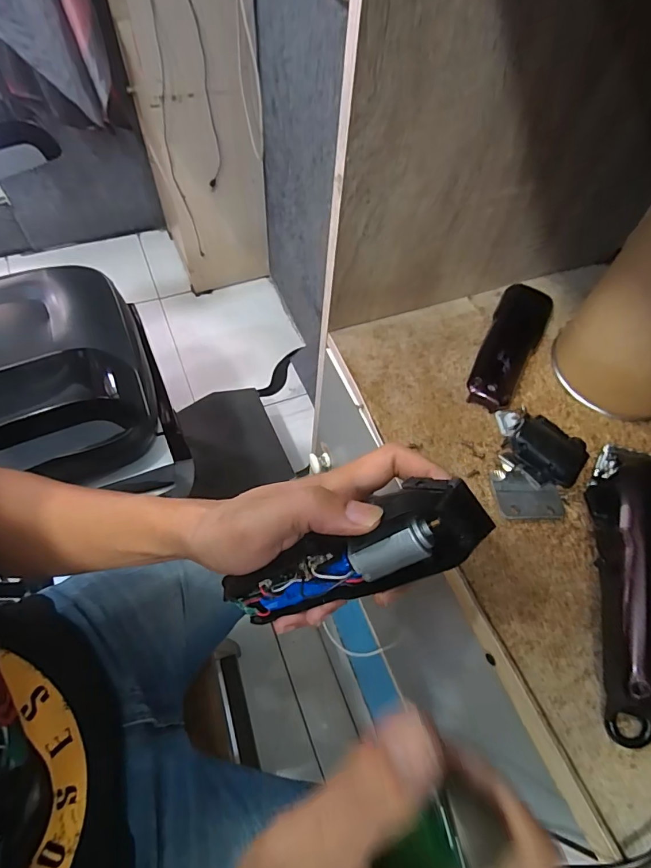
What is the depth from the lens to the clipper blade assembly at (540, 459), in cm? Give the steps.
Edges: (540, 415), (540, 521)
True size across the view: about 7.3 cm
Apparent size = 521 - 415 = 106 px
Focal length: about 440 px
Depth = focal length * true size / apparent size = 440 * 7.3 / 106 = 30.3 cm
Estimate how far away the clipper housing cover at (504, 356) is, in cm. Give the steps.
Edges: (535, 288), (480, 406)
True size across the view: about 10.6 cm
Apparent size = sqrt((535 - 480)^2 + (406 - 288)^2) = 130 px
Depth = focal length * true size / apparent size = 440 * 10.6 / 130 = 35.9 cm
